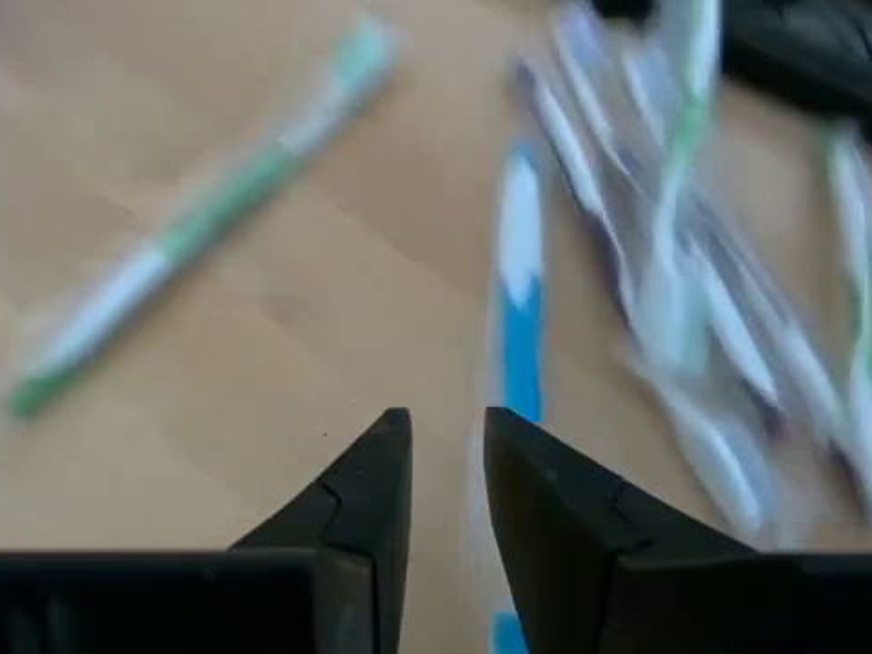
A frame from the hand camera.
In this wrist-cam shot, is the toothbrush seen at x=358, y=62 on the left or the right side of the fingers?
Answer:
left
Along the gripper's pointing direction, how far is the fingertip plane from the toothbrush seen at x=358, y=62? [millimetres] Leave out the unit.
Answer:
152
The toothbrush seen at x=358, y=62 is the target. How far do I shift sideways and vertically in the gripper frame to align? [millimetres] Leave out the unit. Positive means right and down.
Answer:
[-22, -73]
